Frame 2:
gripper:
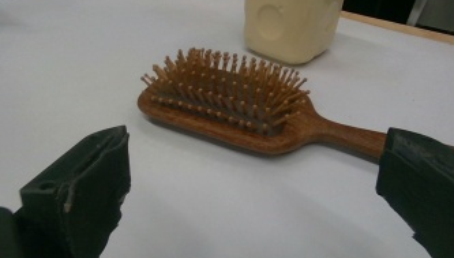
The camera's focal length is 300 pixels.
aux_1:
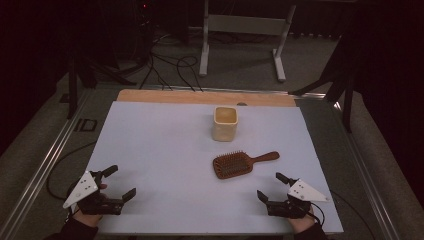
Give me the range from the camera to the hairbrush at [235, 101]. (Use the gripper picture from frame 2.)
Approx. 0.207 m.
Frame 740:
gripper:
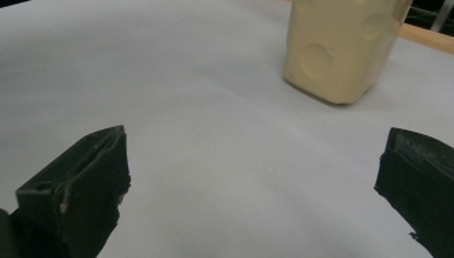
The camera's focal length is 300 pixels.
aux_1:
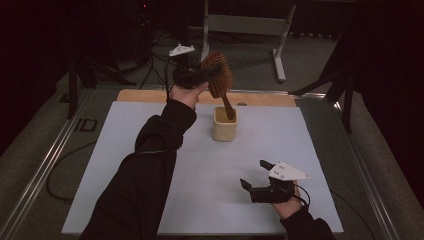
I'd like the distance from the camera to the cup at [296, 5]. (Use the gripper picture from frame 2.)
Approx. 0.264 m.
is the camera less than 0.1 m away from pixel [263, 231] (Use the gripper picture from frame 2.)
Nope.
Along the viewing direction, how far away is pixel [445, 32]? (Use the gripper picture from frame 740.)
Approx. 1.589 m.
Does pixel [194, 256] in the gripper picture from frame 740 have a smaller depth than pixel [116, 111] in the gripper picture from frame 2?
Yep.
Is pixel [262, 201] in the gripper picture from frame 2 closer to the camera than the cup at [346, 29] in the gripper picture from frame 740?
Yep.
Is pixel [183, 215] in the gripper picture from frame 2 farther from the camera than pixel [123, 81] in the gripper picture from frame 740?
Nope.
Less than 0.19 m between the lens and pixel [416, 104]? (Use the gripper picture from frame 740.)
Nope.
